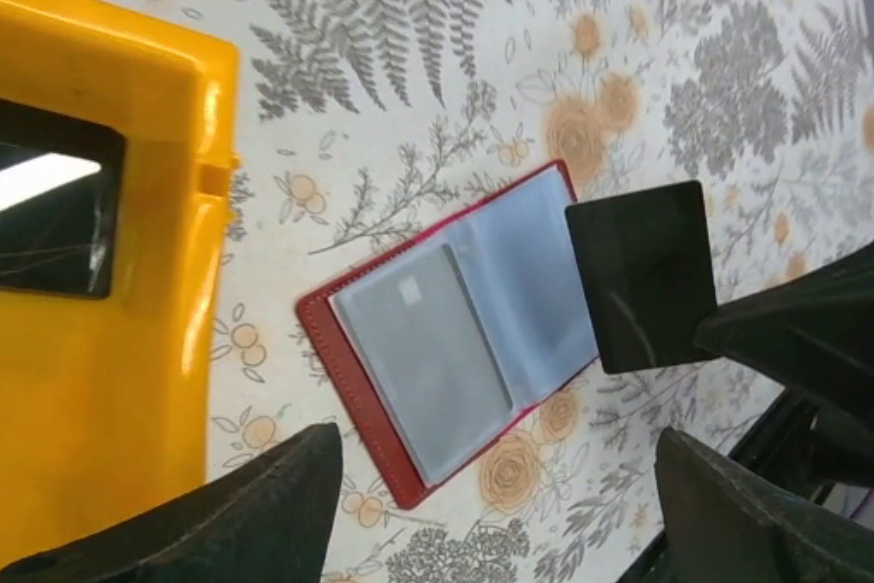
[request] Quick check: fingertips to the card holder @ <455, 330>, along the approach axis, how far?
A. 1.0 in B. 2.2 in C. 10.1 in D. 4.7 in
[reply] D. 4.7 in
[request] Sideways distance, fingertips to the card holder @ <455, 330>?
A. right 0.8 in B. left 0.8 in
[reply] B. left 0.8 in
